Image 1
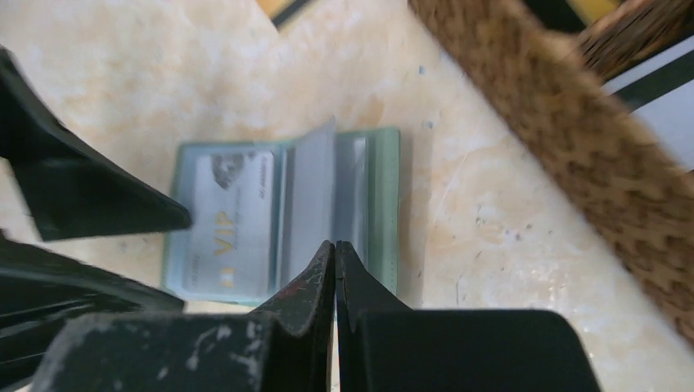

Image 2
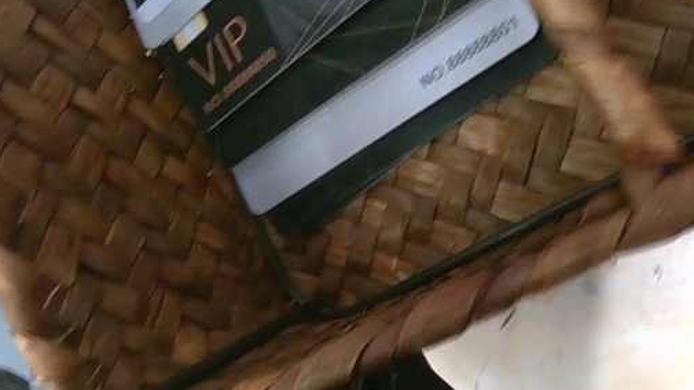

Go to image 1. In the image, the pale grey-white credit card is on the left.
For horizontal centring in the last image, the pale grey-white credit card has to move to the left.
